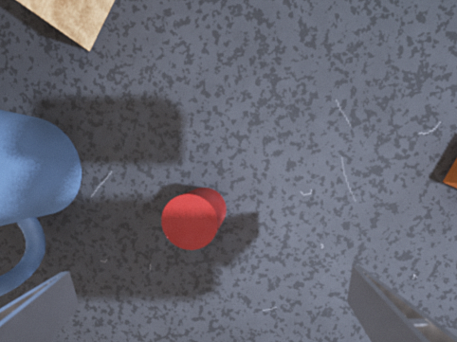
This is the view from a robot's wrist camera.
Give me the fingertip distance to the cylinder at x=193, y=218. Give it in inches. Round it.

approx 2 in

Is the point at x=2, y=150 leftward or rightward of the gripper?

Left!

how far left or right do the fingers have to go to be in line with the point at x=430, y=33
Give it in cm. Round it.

It comes to 12 cm right.

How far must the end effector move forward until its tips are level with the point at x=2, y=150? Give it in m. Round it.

Around 0.05 m to go.

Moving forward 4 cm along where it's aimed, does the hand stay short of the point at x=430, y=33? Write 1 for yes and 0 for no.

1

